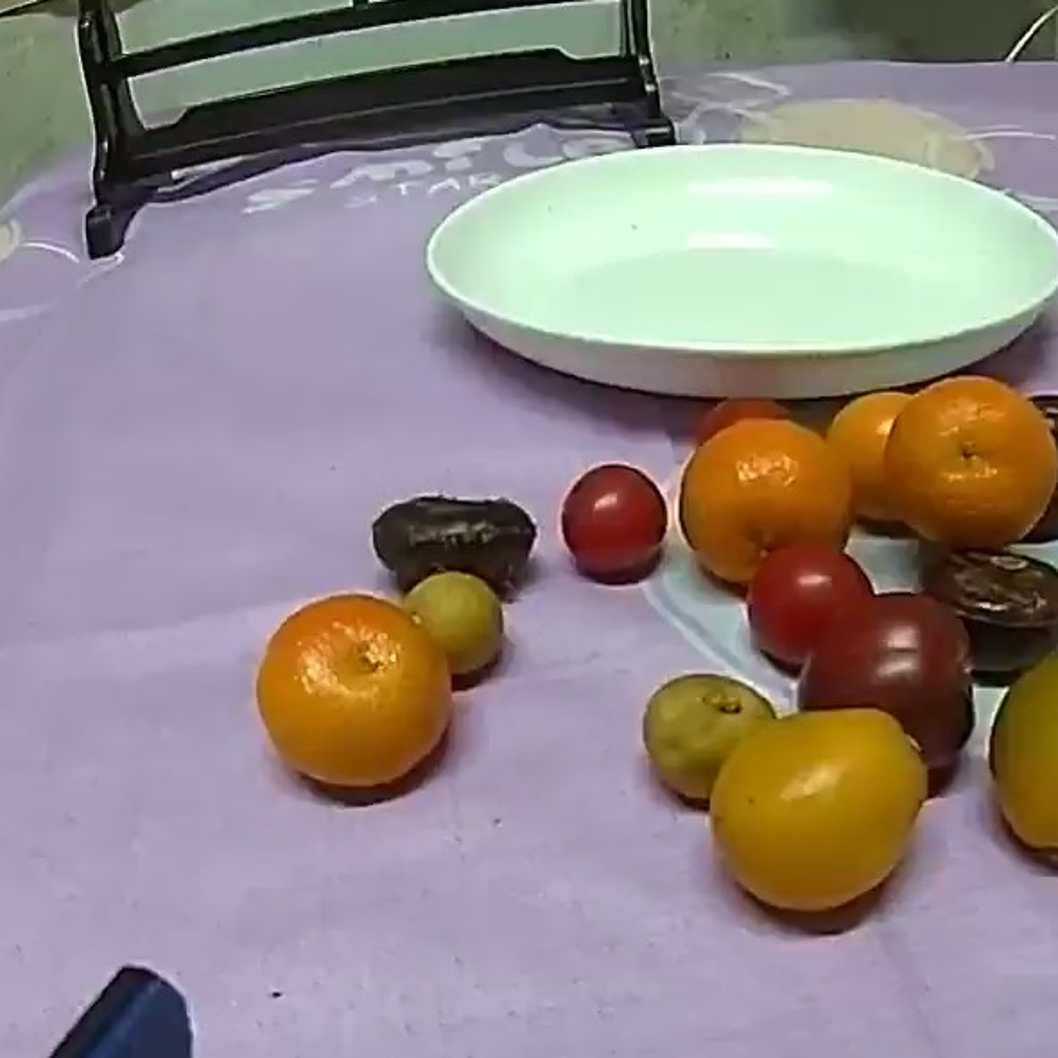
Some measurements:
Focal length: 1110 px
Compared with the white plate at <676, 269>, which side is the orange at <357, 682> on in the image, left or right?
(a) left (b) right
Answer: a
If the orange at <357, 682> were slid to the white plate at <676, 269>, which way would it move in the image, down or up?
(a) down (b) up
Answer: b
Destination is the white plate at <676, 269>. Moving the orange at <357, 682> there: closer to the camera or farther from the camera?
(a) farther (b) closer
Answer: a
